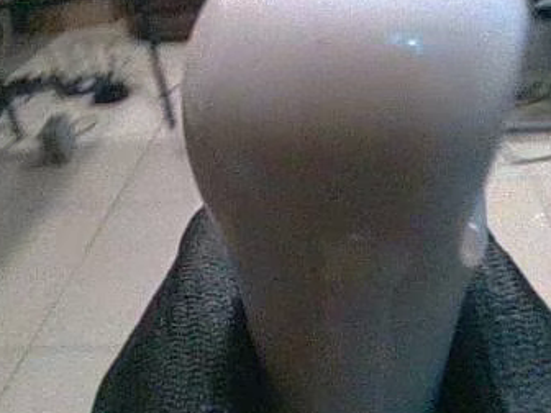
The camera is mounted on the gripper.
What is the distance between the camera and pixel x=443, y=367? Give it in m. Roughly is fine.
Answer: About 0.06 meters
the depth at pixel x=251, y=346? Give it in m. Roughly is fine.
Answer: About 0.06 meters
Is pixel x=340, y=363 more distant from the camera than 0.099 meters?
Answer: No
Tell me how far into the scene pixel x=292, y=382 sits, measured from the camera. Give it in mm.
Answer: About 61 millimeters
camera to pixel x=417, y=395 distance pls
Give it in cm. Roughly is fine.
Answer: About 6 centimeters
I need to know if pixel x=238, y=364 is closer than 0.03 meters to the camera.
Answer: No
